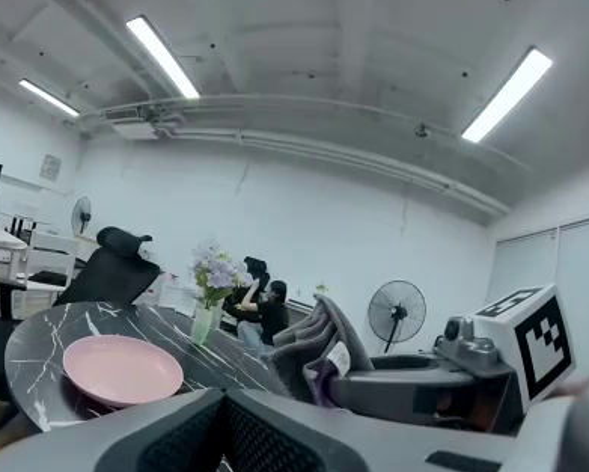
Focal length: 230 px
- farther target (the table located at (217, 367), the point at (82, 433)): The table located at (217, 367).
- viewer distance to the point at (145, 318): 65 cm.
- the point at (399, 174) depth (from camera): 305 cm.
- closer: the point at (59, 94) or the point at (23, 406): The point at (23, 406).
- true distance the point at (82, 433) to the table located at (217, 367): 61 cm.
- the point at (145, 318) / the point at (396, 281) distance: 300 cm.
